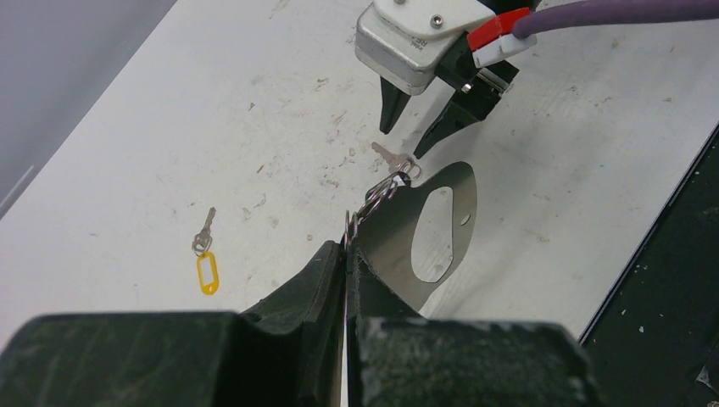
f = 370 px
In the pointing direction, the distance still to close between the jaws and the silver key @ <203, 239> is 6.0 inches.
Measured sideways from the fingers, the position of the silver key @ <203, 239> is 6.8 inches to the left.
